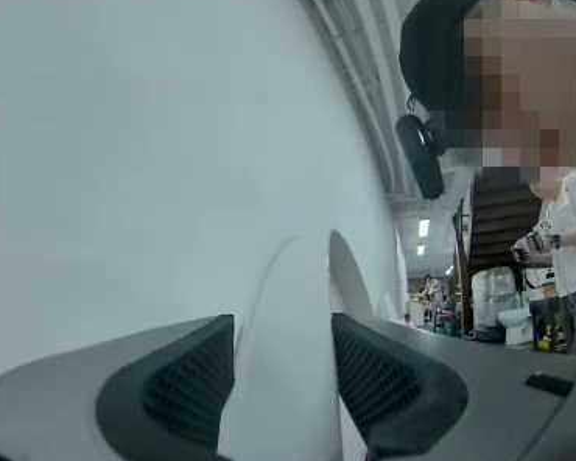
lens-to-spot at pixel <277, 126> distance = 0.638 m
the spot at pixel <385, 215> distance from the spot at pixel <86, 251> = 3.157 m
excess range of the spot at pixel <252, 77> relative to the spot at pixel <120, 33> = 0.309 m
